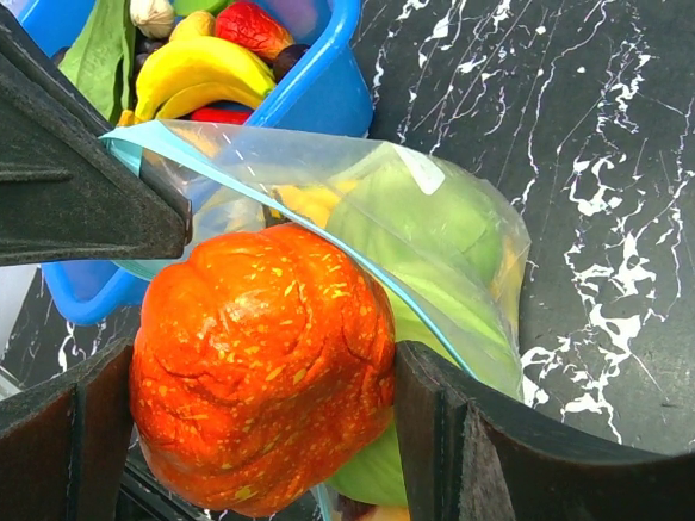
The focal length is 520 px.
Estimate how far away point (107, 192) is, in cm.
13.8
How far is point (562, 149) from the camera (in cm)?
35.3
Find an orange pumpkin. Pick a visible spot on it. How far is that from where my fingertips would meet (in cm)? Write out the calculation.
Where the fingertips would meet: at (268, 351), depth ≈ 14.9 cm
Orange pumpkin: at (264, 358), depth ≈ 11.2 cm
Ahead = object depth - fingertip depth = 11.2 - 14.9 = -3.7 cm
Right of the fingertips ≈ 0.1 cm
Down from the fingertips ≈ -0.3 cm
Straight-line distance = sqrt(ahead^2 + right^2 + down^2) = sqrt((-3.7)^2 + 0.1^2 + (-0.3)^2) = 3.7 cm
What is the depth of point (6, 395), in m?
0.607
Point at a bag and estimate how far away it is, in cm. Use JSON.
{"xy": [421, 221], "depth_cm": 21.1}
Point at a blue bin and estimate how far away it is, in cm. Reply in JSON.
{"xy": [320, 101], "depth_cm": 36.2}
